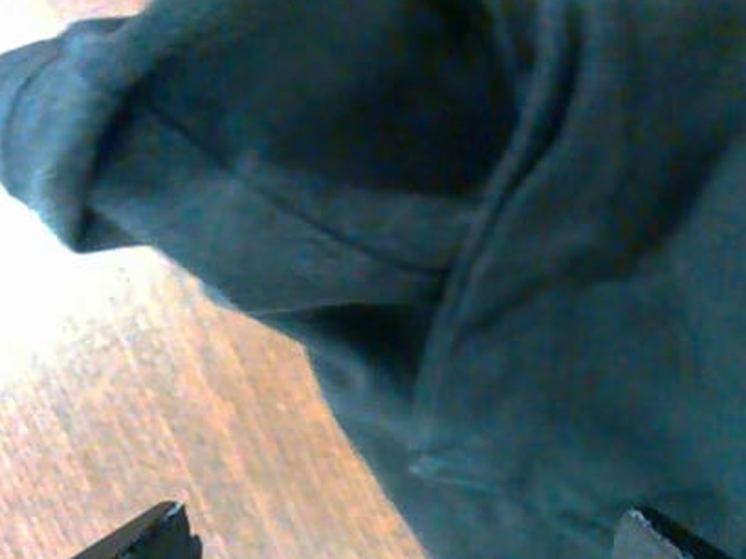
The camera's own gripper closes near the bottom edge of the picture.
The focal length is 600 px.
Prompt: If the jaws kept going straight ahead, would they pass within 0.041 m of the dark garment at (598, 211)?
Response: No

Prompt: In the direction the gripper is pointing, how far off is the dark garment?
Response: 0.062 m

